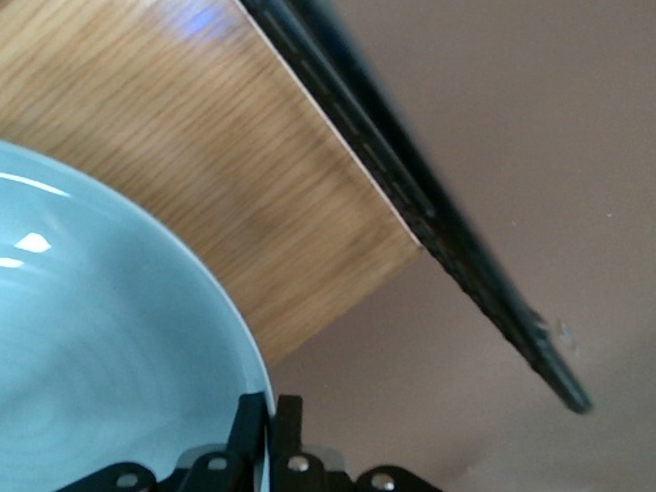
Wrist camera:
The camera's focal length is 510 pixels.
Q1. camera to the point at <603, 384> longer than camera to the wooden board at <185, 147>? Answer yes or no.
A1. Yes.

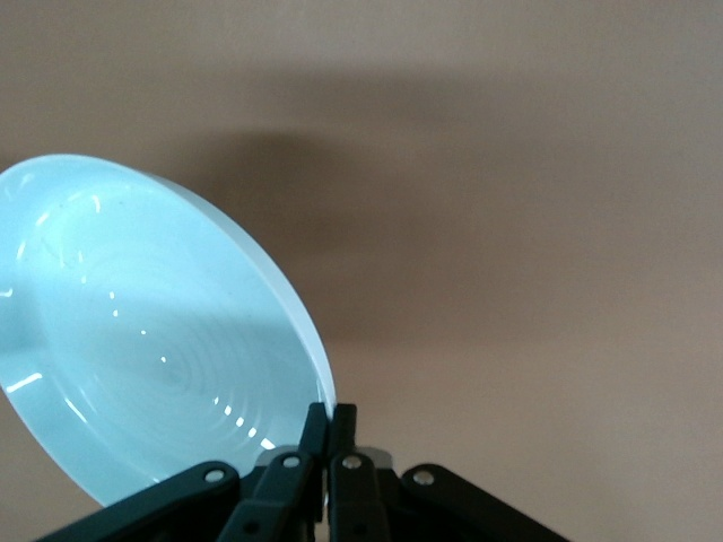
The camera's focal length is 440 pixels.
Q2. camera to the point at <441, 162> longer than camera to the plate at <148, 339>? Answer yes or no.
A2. Yes.

